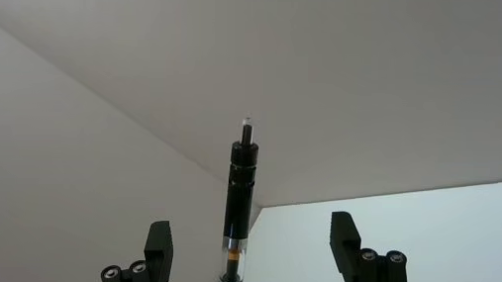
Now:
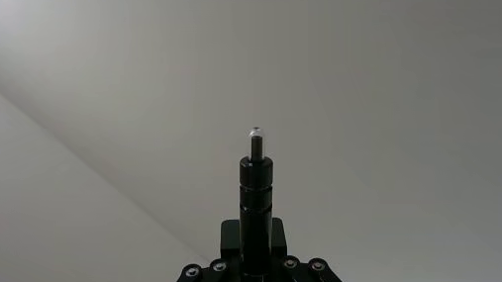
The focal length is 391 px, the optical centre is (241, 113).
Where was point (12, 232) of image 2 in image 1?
[1, 145]
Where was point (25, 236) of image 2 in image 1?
[15, 150]
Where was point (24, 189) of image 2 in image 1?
[7, 103]
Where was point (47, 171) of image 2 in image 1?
[28, 84]
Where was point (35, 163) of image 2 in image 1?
[14, 76]
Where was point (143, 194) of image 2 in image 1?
[130, 101]
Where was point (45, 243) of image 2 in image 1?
[36, 156]
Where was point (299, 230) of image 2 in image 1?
[288, 120]
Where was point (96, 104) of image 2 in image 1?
[62, 0]
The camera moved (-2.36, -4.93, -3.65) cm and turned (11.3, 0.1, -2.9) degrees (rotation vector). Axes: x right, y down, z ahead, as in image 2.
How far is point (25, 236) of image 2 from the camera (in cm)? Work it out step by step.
In image 1: (15, 150)
Lens distortion: small
With the camera's turn undone = (15, 150) rotated by (-11.3, -0.1, 2.9) degrees = (2, 218)
Disparity in x = 2 - 25 = -23 px
Pixels from centre = 2 - 241 = -239 px
Depth = (focal length * move right - pixels from centre * move ahead) / disparity = (391 * (-2.36) - (-239) * (-3.65)) / (-23) = (-922.76 - 872.35) / (-23) = -1795.11 / (-23) = 78.0 cm
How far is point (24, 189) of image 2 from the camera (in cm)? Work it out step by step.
In image 1: (7, 103)
Lens distortion: small
With the camera's turn undone = (7, 103) rotated by (-11.3, -0.1, 2.9) degrees = (2, 169)
Disparity in x = 2 - 24 = -22 px
Pixels from centre = 2 - 241 = -239 px
Depth = (focal length * move right - pixels from centre * move ahead) / disparity = (391 * (-2.36) - (-239) * (-3.65)) / (-22) = (-922.76 - 872.35) / (-22) = -1795.11 / (-22) = 81.6 cm
